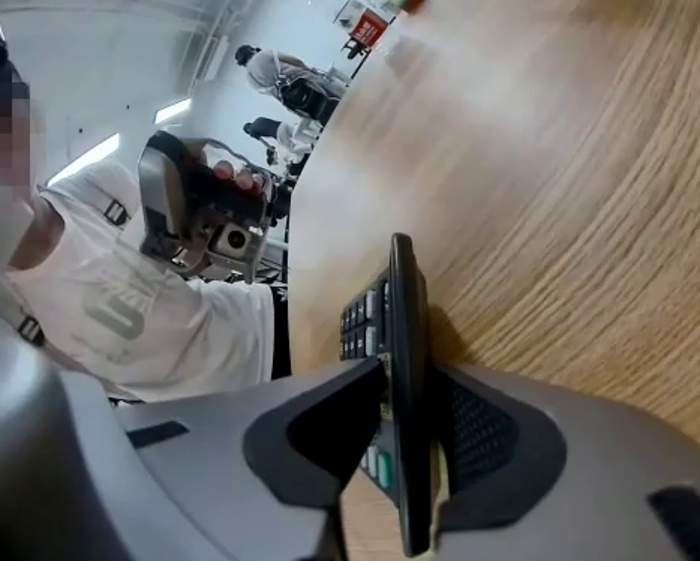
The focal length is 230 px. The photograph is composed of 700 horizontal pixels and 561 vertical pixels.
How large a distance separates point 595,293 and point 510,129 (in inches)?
3.95

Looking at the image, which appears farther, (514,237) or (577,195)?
(514,237)

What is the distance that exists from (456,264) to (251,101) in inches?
206.10

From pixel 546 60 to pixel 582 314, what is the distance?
15.1cm

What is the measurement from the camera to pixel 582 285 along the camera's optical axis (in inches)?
2.23

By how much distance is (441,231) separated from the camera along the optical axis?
127 mm

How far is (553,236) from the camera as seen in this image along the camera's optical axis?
6.8 centimetres

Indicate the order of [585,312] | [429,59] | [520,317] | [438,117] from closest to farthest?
1. [585,312]
2. [520,317]
3. [438,117]
4. [429,59]

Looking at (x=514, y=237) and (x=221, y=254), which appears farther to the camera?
(x=221, y=254)

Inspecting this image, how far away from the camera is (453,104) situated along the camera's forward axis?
134 mm

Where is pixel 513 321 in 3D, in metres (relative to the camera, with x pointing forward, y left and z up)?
(0.081, -0.068, -0.020)

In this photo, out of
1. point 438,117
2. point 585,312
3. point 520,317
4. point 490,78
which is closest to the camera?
point 585,312

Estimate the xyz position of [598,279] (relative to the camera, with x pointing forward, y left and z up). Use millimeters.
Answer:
(51, -88, -3)

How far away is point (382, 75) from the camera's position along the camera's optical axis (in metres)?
0.291

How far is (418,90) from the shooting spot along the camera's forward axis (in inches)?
7.20

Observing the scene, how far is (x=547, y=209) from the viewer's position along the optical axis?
0.071 m

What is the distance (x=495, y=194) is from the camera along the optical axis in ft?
0.316

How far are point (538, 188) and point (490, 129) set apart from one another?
5.8 centimetres

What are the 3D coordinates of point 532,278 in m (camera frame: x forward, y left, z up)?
(0.075, -0.075, -0.001)

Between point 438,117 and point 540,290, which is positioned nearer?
point 540,290

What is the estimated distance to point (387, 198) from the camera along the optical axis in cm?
19.0

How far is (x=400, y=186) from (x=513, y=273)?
12.4 cm

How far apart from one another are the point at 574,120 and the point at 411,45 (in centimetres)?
32.9
